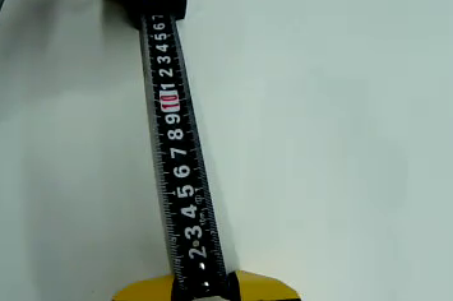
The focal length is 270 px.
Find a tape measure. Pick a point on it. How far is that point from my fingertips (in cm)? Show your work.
Where the fingertips would meet: at (216, 271), depth ≈ 12.5 cm
Tape measure: at (197, 259), depth ≈ 11.2 cm
Ahead = object depth - fingertip depth = 11.2 - 12.5 = -1.3 cm
Right of the fingertips ≈ -0.9 cm
Down from the fingertips ≈ -1.2 cm
Distance = √(ahead² + right² + down²) = √((-1.3)² + (-0.9)² + (-1.2)²) = 2.0 cm
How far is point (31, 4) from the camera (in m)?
0.20
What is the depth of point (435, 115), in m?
0.15
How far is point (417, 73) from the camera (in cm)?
15.9
